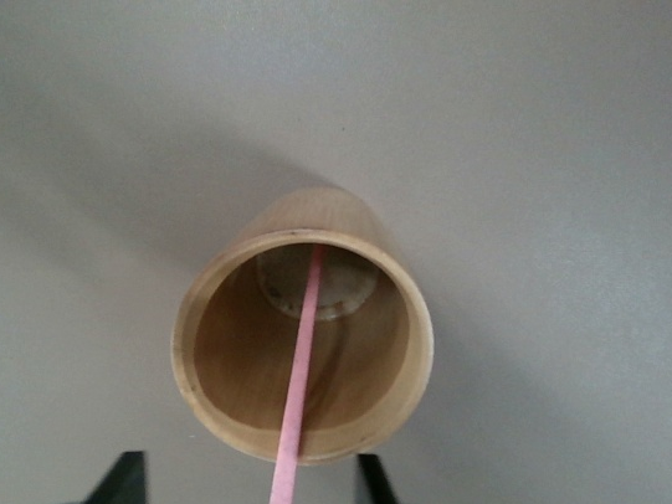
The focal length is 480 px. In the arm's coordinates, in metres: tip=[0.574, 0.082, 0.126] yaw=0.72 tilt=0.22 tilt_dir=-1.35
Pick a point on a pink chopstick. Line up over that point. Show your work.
Pink chopstick: at (296, 396)
Where the gripper would land: (288, 334)
Error right in the image: about 0.013 m
Error up in the image: about 0.023 m, after correcting for the viewing angle (in raw pixels, the point is below the landing spot)
Image right, in the arm's axes = (cos(yaw), sin(yaw)) = (cos(0.72), sin(0.72)) = (0.752, 0.659)
Image up, in the arm's axes = (-sin(yaw), cos(yaw)) = (-0.659, 0.752)
Move = error right * image right + error up * image up = 0.013 * (0.752, 0.659) + 0.023 * (-0.659, 0.752) = (-0.005, 0.026) m
Target = tip + move = (0.574, 0.082) + (-0.005, 0.026) = (0.569, 0.108) m
Length of the move = sqrt((-0.005)^2 + 0.026^2) = 0.026 m
Lined up before the move (within 0.02 m)? 0.026 >= 0.02, so no
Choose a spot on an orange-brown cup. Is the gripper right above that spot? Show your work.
Orange-brown cup: at (364, 360)
Where the gripper would land: (288, 334)
Error right in the image: about 0.039 m
Error up in the image: about 0.020 m, after correcting for the viewing angle (in raw pixels, the point is below the landing spot)
Image right, in the arm's axes = (cos(yaw), sin(yaw)) = (cos(0.72), sin(0.72)) = (0.752, 0.659)
Image up, in the arm's axes = (-sin(yaw), cos(yaw)) = (-0.659, 0.752)
Move = error right * image right + error up * image up = 0.039 * (0.752, 0.659) + 0.020 * (-0.659, 0.752) = (0.016, 0.041) m
Target = tip + move = (0.574, 0.082) + (0.016, 0.041) = (0.590, 0.123) m
Length of the move = sqrt(0.016^2 + 0.041^2) = 0.044 m
Lined up (within 0.02 m)? 0.044 >= 0.02, so no
